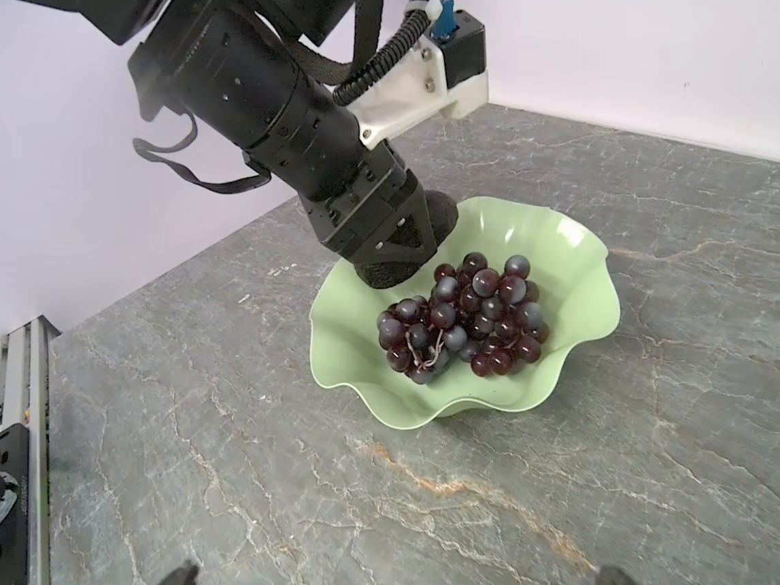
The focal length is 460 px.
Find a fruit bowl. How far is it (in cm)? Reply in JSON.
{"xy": [502, 227], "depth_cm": 39.8}
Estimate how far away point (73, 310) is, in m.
0.664
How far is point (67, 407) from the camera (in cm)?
48.3
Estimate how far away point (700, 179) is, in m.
0.452
